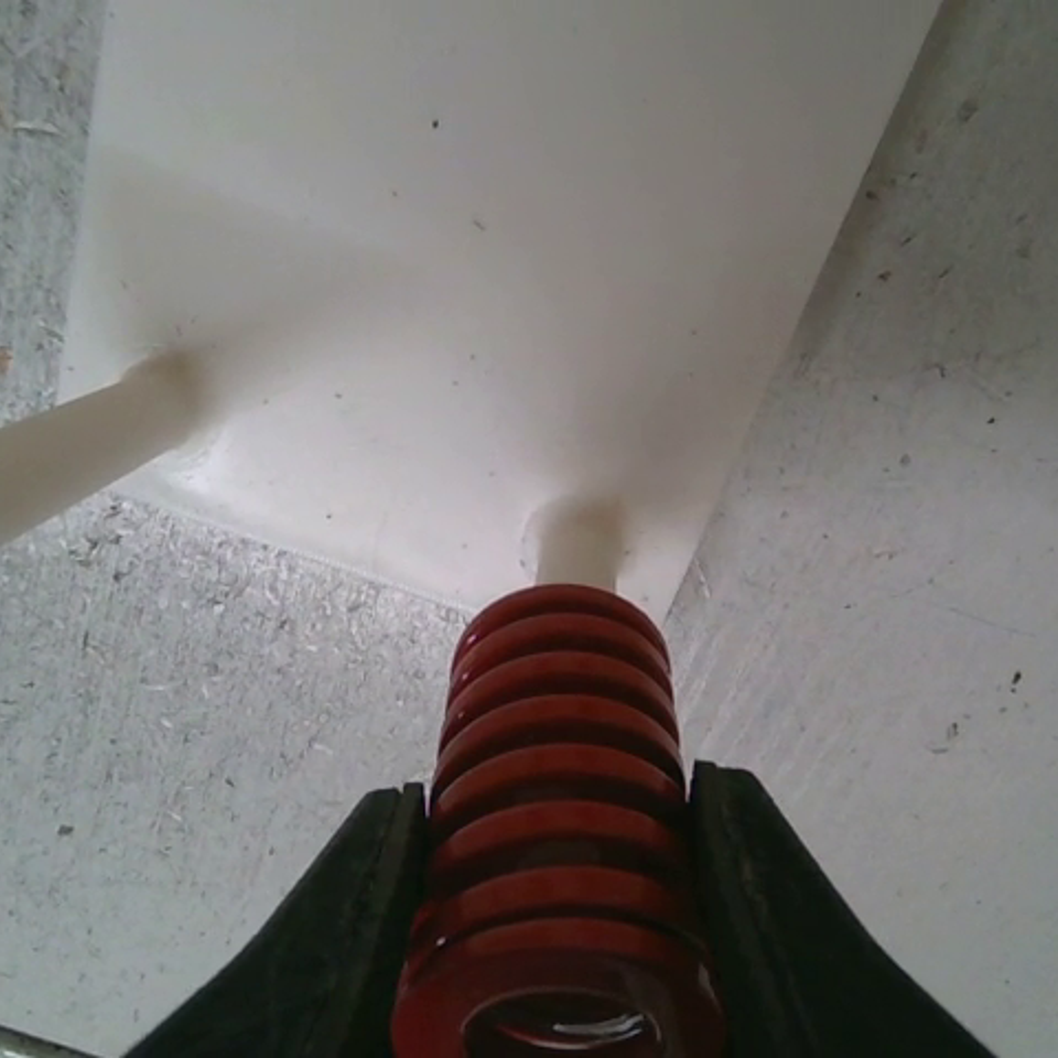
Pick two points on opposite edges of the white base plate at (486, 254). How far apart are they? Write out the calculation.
Actual size ≈ 13.3 cm
Opposite edges: (76, 274), (798, 308)
Size in the image = sqrt((798 - 76)^2 + (308 - 274)^2) = 723 px
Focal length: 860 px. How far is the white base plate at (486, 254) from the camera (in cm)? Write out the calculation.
Distance from the camera = focal length * actual size / size in the image = 860 * 13.3 / 723 = 15.8 cm
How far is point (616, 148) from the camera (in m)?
0.144
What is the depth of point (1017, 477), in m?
0.162
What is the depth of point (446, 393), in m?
0.161
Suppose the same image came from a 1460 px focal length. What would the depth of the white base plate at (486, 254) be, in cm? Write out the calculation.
Distance from the camera = focal length * actual size / size in the image = 1460 * 13.3 / 723 = 26.9 cm
